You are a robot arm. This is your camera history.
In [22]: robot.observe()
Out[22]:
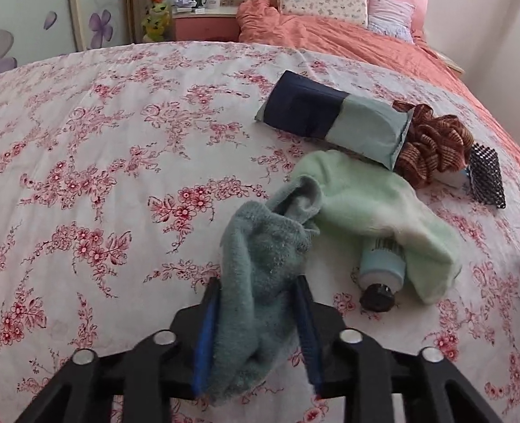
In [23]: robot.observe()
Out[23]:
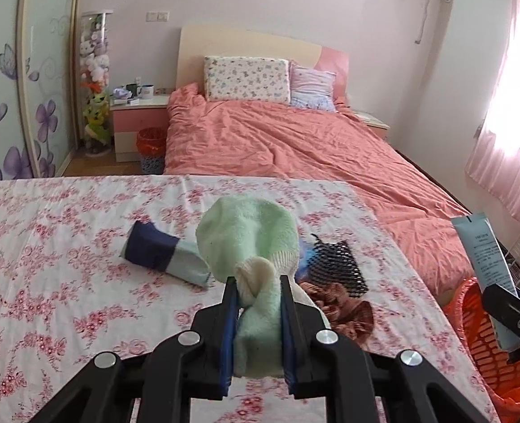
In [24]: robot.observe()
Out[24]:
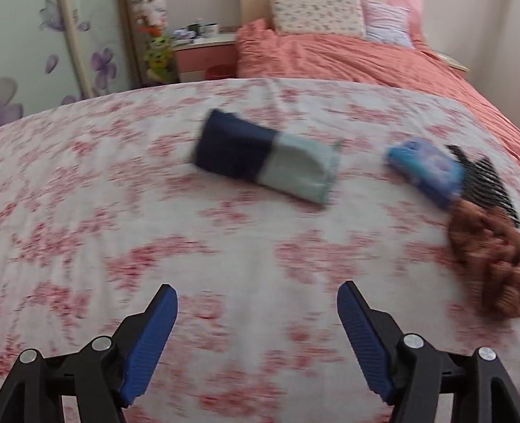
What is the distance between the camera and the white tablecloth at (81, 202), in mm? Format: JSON {"answer_mm": 199}
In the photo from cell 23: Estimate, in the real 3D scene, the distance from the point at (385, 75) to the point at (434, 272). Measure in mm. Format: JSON {"answer_mm": 2481}
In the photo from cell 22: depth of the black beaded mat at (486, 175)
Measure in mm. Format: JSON {"answer_mm": 207}
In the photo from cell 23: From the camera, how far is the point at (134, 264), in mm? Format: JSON {"answer_mm": 302}
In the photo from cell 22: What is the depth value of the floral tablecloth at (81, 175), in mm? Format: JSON {"answer_mm": 161}
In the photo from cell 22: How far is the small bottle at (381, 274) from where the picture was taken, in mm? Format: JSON {"answer_mm": 122}
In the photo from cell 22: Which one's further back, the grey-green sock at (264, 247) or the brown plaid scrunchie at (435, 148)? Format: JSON {"answer": "brown plaid scrunchie"}
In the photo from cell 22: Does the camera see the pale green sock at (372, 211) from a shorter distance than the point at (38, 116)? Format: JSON {"answer": true}
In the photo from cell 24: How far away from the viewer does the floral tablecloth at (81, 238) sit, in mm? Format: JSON {"answer_mm": 174}
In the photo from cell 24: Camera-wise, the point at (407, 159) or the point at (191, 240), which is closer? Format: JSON {"answer": "point at (191, 240)"}
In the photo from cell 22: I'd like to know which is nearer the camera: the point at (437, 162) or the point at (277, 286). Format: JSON {"answer": "point at (277, 286)"}
